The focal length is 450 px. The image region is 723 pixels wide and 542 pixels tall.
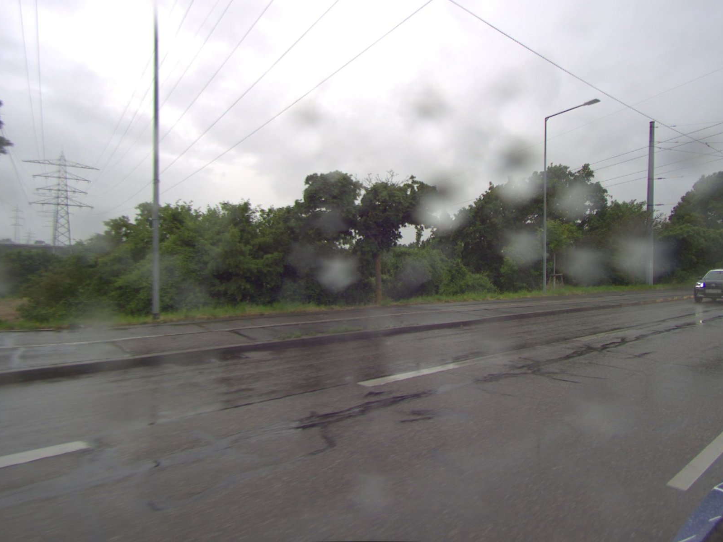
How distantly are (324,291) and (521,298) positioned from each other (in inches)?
333

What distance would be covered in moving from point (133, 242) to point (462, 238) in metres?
20.0

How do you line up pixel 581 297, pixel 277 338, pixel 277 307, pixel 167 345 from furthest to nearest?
pixel 581 297 > pixel 277 307 > pixel 277 338 > pixel 167 345

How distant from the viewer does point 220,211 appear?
55.5 ft

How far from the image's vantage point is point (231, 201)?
627 inches

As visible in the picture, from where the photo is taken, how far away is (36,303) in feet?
49.7

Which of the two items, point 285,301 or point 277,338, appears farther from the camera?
point 285,301

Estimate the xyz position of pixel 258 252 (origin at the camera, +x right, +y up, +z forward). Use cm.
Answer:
(-331, 58, 1440)

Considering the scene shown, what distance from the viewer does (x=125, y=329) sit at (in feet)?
29.3

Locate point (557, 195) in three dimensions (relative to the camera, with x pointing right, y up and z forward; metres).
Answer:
(12.70, 4.69, 28.81)

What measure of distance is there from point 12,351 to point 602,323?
12.7m

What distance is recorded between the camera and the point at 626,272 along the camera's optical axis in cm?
3890

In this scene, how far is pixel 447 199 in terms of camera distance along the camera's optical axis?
15.4 m

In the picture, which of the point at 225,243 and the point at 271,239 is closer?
the point at 225,243

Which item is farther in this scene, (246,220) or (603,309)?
(603,309)

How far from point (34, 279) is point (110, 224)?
10.0 ft

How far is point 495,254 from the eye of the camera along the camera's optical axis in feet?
103

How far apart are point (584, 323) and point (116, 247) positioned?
15.0m

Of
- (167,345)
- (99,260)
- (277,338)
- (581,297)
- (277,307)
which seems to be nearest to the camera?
(167,345)

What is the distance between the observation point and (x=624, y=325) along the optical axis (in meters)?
11.5

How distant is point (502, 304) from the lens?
618 inches

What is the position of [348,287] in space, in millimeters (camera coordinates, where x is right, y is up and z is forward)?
(-484, -614, 16824)

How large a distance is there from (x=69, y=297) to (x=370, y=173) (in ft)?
36.1
